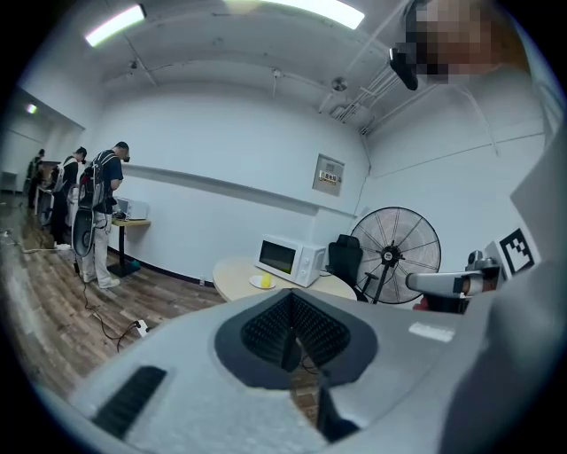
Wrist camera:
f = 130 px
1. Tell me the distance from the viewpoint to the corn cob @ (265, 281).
That's 0.69 m.
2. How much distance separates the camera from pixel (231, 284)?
Looks like 0.63 m.
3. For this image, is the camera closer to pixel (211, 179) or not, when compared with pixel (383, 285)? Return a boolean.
false
